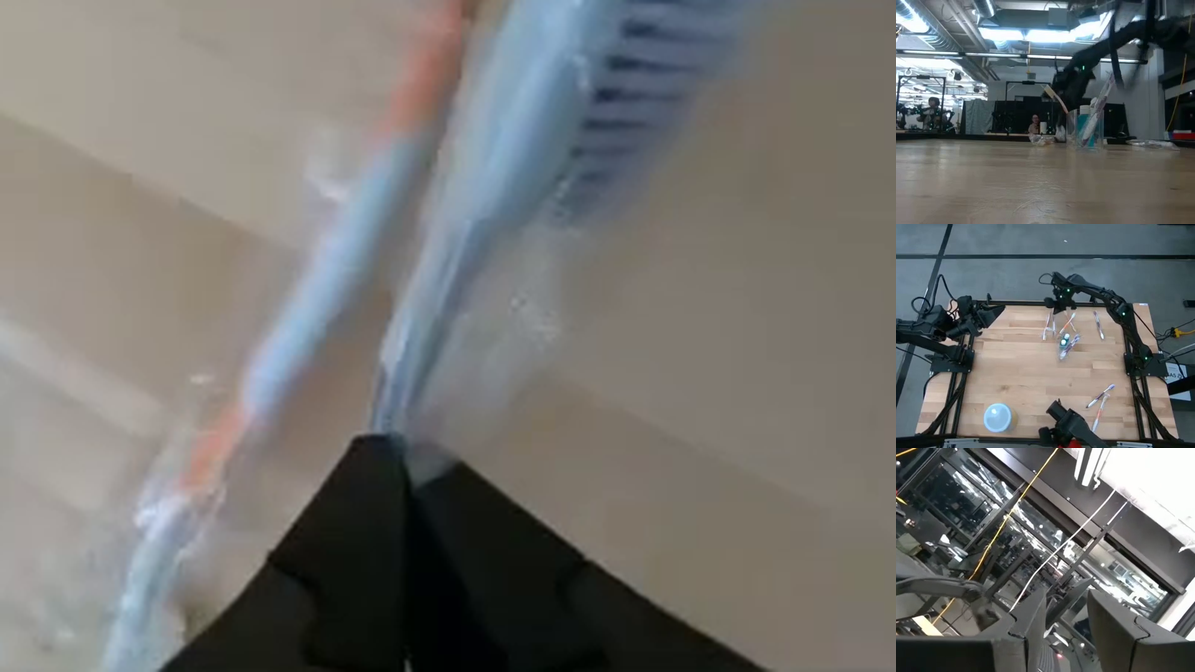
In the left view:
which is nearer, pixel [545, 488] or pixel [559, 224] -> Looks like pixel [559, 224].
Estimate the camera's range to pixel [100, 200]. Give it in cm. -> Roughly 18 centimeters.
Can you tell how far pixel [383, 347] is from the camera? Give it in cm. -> Estimated at 17 centimeters.
